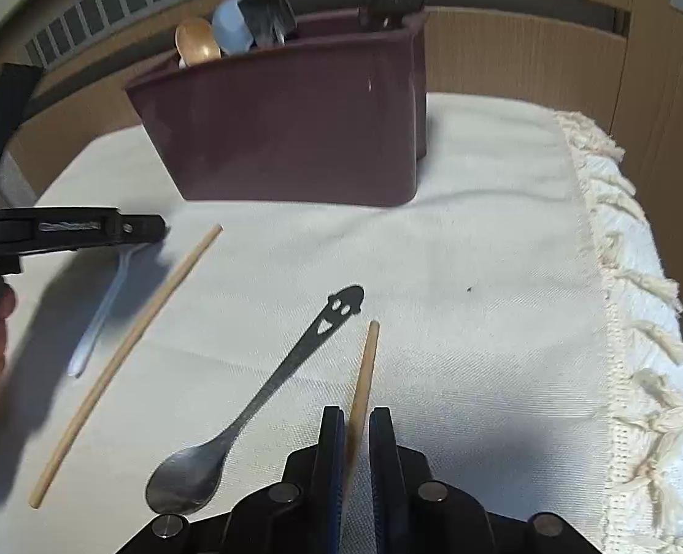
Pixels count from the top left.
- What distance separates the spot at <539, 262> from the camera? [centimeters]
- 16.9 cm
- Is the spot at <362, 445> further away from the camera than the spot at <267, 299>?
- no
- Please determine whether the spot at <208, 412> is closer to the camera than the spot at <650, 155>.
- yes
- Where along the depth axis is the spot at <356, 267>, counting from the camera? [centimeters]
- 19.1 cm
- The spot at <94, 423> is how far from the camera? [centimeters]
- 15.5 cm
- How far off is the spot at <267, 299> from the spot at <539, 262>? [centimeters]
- 13.8 cm
